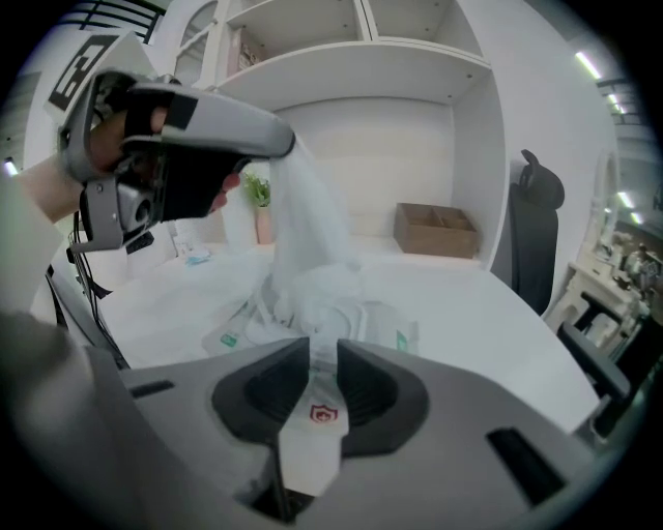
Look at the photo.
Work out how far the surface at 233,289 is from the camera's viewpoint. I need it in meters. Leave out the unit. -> 0.271
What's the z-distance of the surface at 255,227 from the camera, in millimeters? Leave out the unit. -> 506
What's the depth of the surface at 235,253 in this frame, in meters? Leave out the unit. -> 0.434
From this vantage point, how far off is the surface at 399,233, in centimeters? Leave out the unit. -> 42.0
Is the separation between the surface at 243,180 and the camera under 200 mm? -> no
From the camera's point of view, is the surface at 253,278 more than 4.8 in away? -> yes
